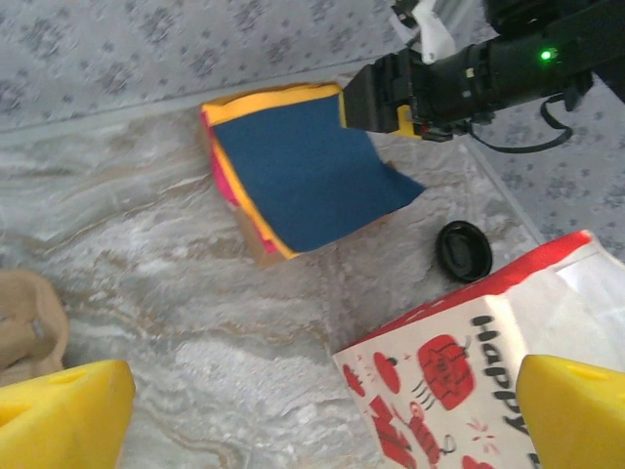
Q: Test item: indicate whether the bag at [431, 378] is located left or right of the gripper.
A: Right
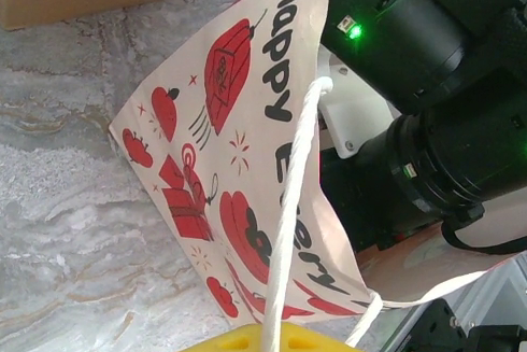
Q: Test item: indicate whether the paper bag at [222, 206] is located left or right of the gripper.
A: Left
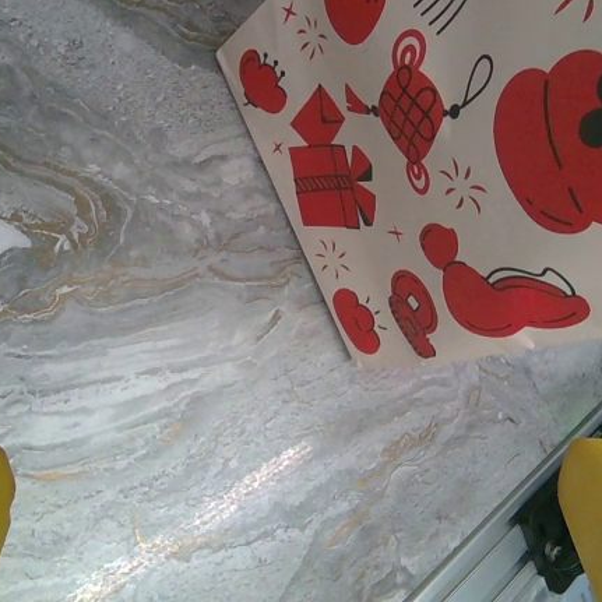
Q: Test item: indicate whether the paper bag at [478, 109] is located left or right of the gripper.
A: Right
